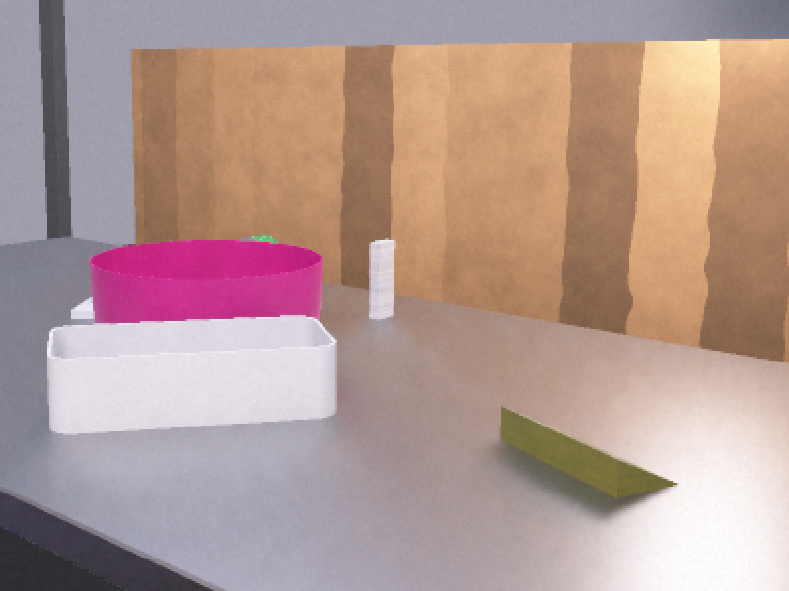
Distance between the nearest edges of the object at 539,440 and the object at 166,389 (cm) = 14.2
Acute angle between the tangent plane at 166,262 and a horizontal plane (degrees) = 88
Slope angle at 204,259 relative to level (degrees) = 88
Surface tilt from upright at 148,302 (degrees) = 2
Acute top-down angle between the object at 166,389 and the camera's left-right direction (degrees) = 16
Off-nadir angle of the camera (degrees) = 78
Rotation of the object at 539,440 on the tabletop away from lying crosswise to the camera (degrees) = 60
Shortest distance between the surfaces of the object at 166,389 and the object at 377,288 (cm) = 26.0
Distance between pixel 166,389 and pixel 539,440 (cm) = 29.1
